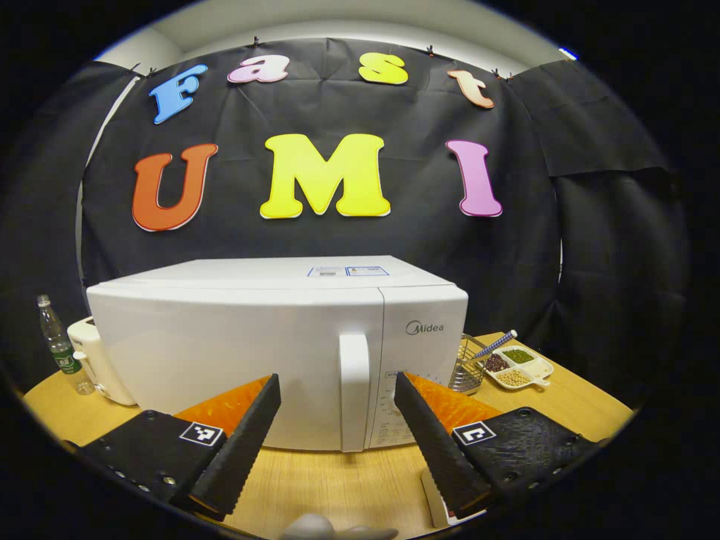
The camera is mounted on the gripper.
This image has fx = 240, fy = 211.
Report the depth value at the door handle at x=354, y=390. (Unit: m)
0.157

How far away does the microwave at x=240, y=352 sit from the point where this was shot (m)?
0.158

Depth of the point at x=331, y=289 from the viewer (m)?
0.175

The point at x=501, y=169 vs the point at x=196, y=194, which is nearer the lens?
point at x=196, y=194

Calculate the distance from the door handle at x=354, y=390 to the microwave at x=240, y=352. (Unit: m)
0.093

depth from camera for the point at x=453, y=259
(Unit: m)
0.650

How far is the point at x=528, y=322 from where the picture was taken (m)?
0.700

